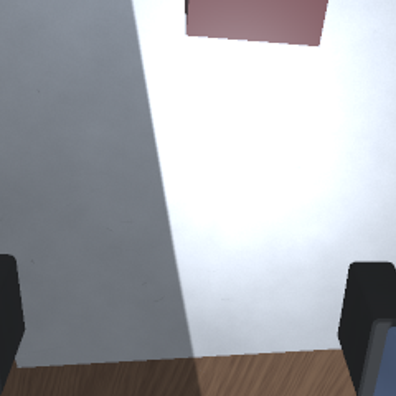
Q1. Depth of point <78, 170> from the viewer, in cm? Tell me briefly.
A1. 27.6 centimetres or so.

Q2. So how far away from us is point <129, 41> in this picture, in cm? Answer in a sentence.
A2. Its depth is about 24.7 centimetres.

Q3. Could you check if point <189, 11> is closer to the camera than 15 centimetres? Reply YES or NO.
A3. NO.

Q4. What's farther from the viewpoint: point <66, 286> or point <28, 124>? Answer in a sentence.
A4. That would be point <66, 286>.

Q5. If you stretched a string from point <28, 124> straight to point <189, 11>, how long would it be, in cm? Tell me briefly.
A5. Close to 10.0 centimetres.

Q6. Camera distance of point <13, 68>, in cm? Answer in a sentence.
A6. I'd say 25.1 centimetres.

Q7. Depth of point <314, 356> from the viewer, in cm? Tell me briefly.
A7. Close to 34.5 centimetres.

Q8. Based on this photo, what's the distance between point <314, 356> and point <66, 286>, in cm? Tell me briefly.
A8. Estimated: 14.3 centimetres.

